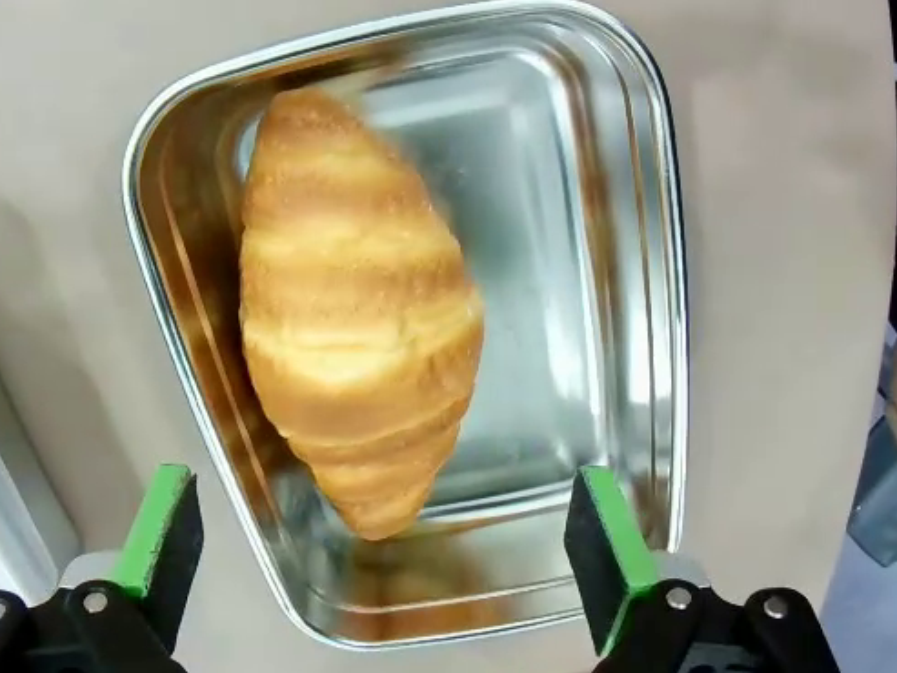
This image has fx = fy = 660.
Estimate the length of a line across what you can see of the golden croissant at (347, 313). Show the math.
Physical size ≈ 6.7 cm
Opposite edges: (239, 313), (483, 313)
Size in pixels = 483 − 239 = 244 px
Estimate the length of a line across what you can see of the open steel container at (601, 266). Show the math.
Physical size ≈ 13.0 cm
Opposite edges: (179, 372), (684, 283)
Size in pixels = √((684 − 179)² + (372 − 283)²) = 513 px
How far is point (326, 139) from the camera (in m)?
0.165
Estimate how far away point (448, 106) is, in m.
0.191
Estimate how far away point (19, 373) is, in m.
0.231
